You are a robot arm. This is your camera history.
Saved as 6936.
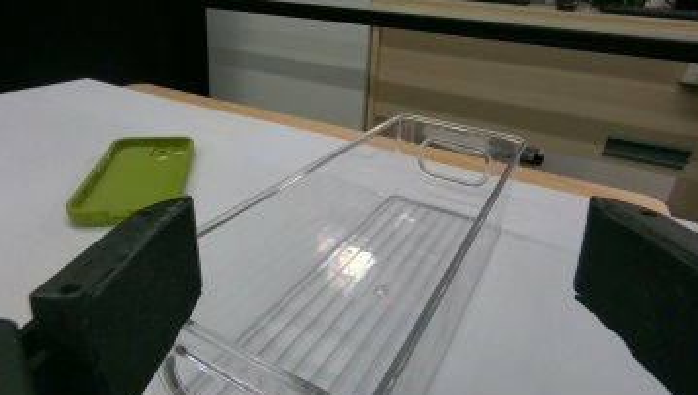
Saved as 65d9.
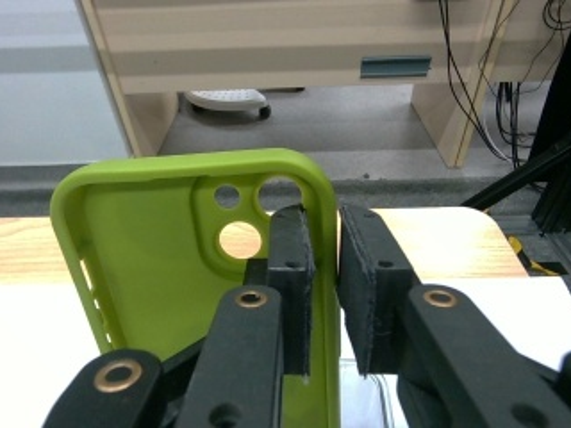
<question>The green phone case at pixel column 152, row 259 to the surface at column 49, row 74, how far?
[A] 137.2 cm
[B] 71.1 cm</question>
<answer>[A]</answer>
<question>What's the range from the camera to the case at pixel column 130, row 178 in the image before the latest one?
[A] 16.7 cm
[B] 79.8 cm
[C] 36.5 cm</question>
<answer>[C]</answer>
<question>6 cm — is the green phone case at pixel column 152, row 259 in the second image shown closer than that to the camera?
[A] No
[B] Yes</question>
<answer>[A]</answer>
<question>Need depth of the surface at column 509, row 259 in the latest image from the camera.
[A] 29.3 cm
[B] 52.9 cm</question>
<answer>[A]</answer>
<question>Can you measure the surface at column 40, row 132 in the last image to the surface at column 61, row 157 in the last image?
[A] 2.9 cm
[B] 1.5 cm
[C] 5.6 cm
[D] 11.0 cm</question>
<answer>[D]</answer>
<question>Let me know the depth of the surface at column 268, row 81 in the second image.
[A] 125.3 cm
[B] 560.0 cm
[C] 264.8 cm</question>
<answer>[A]</answer>
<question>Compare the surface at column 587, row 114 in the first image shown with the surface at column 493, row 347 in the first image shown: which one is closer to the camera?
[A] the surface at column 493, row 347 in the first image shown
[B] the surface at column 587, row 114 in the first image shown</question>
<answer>[A]</answer>
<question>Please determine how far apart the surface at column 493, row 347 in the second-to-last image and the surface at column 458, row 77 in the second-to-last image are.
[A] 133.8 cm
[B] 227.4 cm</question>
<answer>[A]</answer>
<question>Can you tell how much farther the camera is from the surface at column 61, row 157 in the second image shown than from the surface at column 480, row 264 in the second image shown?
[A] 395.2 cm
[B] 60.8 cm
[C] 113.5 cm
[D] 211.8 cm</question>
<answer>[C]</answer>
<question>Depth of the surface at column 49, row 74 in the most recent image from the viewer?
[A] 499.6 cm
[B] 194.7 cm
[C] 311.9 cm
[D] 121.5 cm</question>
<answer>[D]</answer>
